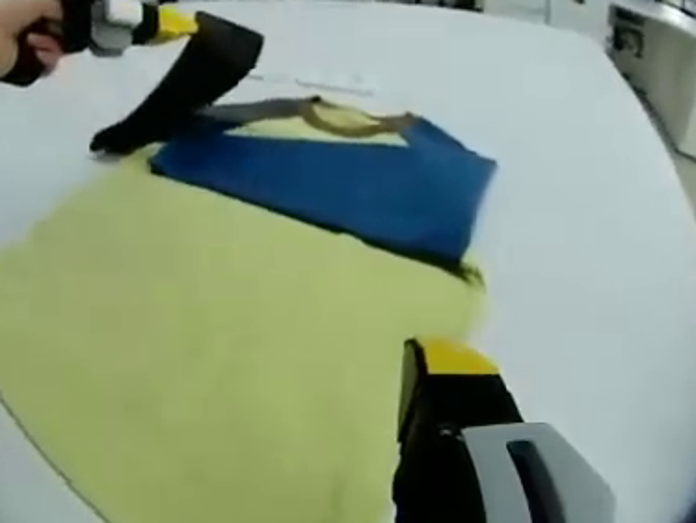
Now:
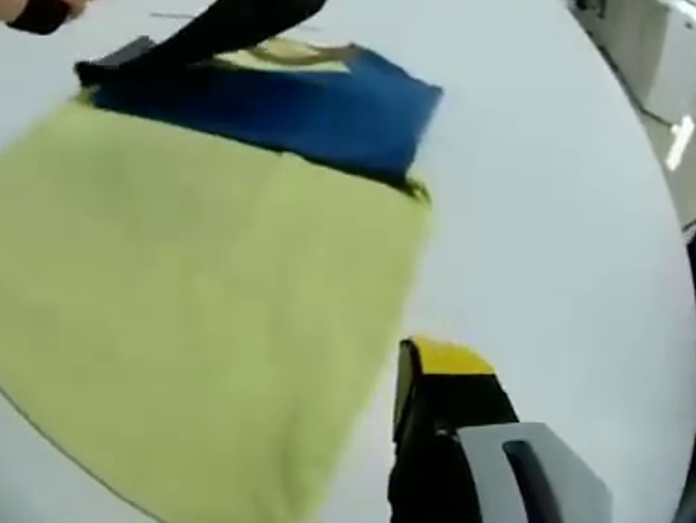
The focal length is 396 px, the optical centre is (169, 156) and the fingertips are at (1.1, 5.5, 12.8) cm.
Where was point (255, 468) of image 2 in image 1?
out of view
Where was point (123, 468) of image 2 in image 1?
out of view
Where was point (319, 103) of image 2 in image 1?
[372, 178]
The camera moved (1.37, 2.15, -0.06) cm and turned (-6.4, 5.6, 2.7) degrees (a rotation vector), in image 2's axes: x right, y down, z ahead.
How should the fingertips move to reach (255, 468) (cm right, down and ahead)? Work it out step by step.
Same point in image 1: out of view, so can't triangulate
Depth: about 12.6 cm
Right of the camera: about 3.6 cm
Down from the camera: about 13.2 cm
From the fingertips = (right, down, depth) - fingertips = (3.6, 13.2, 12.6) - (1.1, 5.5, 12.8) = (2.5, 7.7, -0.2) cm
Between the fingers? no
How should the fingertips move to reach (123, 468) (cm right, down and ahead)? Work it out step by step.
Same point in image 1: out of view, so can't triangulate
Depth: about 13.5 cm
Right of the camera: about -2.0 cm
Down from the camera: about 13.8 cm
From the fingertips = (right, down, depth) - fingertips = (-2.0, 13.8, 13.5) - (1.1, 5.5, 12.8) = (-3.1, 8.3, 0.7) cm
Between the fingers? no
